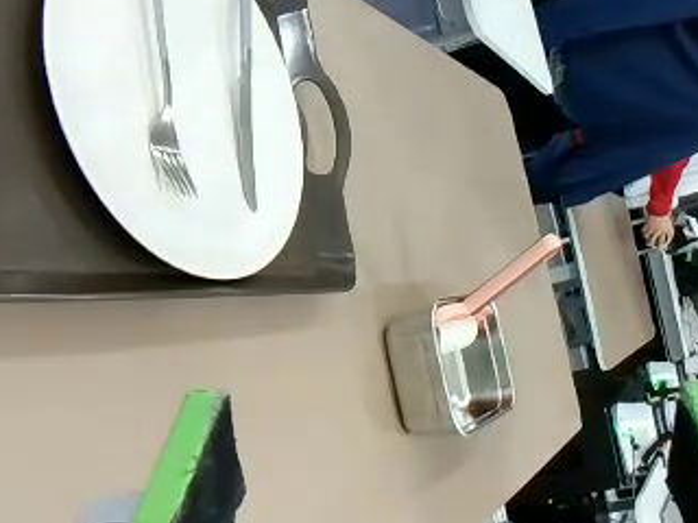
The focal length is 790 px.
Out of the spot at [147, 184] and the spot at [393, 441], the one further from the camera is the spot at [393, 441].
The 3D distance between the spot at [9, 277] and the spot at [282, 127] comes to 11 in.
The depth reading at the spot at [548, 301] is 49 in.
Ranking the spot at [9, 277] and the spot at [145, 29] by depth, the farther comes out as the spot at [145, 29].
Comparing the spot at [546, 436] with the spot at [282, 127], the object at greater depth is the spot at [546, 436].
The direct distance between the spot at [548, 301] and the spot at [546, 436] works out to 10 in.
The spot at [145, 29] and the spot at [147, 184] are 4 in apart.
